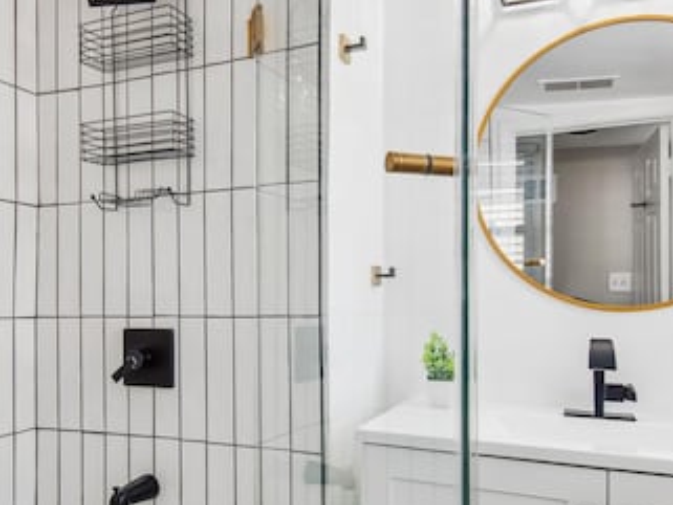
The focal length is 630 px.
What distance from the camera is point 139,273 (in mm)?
1496

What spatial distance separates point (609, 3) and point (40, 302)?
161cm

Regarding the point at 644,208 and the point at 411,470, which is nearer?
the point at 411,470

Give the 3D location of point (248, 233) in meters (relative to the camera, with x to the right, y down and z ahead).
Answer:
(-0.20, -0.04, 1.42)

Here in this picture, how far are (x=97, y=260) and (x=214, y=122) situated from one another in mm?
455

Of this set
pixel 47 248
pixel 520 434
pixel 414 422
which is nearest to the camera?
pixel 414 422

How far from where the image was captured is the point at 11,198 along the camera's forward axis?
60.4 inches

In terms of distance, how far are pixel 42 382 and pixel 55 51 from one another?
86cm

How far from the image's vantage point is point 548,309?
163 cm

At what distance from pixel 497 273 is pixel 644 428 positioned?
489mm

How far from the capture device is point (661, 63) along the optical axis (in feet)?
5.32

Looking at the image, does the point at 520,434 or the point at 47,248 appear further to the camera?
the point at 47,248

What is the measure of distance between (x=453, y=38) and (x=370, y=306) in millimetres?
300

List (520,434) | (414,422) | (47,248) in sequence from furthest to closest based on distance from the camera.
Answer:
1. (47,248)
2. (520,434)
3. (414,422)

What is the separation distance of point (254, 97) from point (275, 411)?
2.32 feet

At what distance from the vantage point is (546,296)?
64.5 inches

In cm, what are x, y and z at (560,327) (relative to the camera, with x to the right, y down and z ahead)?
(56, 19, 162)

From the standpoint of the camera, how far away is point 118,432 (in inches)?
58.4

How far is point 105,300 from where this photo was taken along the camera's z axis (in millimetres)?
1522

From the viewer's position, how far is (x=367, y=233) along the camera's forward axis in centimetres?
74

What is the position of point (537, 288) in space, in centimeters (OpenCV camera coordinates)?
(50, 10, 164)

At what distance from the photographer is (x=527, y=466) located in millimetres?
1224

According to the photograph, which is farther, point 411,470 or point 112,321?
point 112,321
